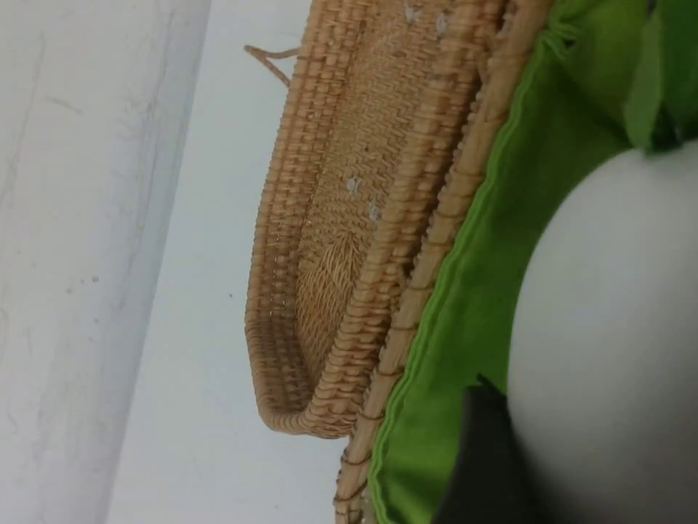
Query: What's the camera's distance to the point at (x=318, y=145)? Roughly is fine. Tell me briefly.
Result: 0.35m from the camera.
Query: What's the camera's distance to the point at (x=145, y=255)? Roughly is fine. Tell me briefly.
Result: 0.54m from the camera.
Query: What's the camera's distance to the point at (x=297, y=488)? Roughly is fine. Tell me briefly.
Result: 0.41m from the camera.
